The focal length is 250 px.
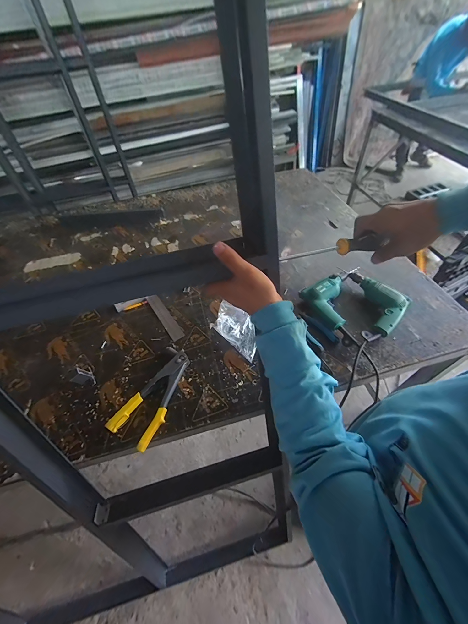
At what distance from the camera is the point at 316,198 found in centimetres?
121.5

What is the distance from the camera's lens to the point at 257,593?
0.959 m

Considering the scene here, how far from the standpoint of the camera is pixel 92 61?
148.8cm

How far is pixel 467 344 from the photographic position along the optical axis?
704mm

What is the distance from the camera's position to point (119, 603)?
953 millimetres

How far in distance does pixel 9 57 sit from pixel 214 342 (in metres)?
2.133

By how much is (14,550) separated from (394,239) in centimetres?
178.3

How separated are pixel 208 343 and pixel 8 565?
52.42 inches

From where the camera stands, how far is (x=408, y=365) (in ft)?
2.184

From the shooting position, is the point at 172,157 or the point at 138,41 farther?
the point at 172,157

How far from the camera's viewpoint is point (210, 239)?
105.7cm

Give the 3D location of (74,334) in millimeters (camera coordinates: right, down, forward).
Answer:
(-506, 71, 795)

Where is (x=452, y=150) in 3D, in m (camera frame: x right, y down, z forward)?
(1.371, -1.015, 1.565)

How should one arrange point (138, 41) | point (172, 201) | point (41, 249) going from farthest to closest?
1. point (138, 41)
2. point (172, 201)
3. point (41, 249)

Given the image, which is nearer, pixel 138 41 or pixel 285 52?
pixel 138 41

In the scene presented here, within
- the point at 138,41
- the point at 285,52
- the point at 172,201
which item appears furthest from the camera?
the point at 285,52

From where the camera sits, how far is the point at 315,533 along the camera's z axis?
0.263m

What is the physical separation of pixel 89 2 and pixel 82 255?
1.489 metres

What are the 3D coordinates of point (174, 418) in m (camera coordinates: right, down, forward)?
(-0.143, 0.254, 0.598)

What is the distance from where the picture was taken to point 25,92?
155.8 centimetres

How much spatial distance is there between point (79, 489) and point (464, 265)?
2.184 meters

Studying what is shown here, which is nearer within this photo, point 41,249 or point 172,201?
point 41,249

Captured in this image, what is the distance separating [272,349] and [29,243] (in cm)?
130.9
